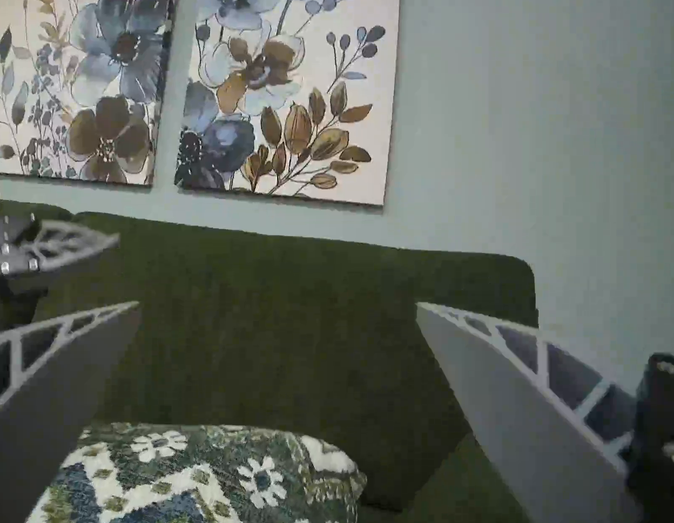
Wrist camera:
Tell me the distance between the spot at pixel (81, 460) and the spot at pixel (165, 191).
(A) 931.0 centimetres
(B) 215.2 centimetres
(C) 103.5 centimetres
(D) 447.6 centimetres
C
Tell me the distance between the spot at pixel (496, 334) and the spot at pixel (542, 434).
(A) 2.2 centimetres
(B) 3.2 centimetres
A
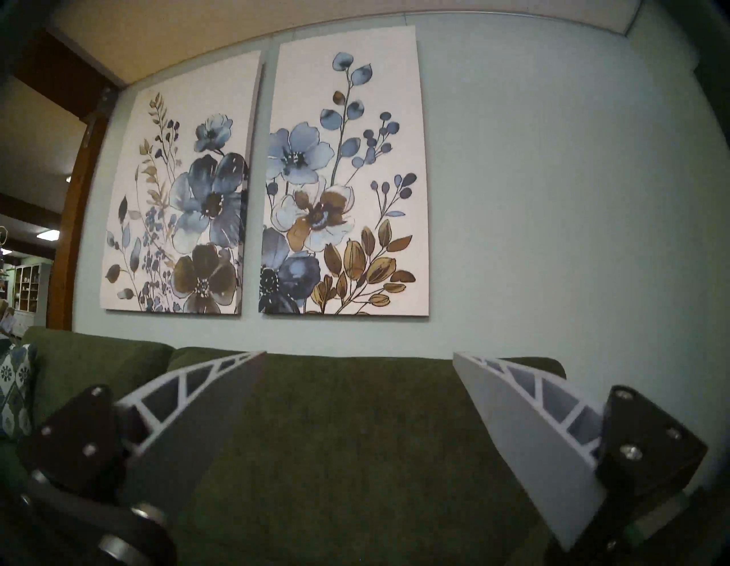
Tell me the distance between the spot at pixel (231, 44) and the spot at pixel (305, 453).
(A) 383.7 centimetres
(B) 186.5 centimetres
B
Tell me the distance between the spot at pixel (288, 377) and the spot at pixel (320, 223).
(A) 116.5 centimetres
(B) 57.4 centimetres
B
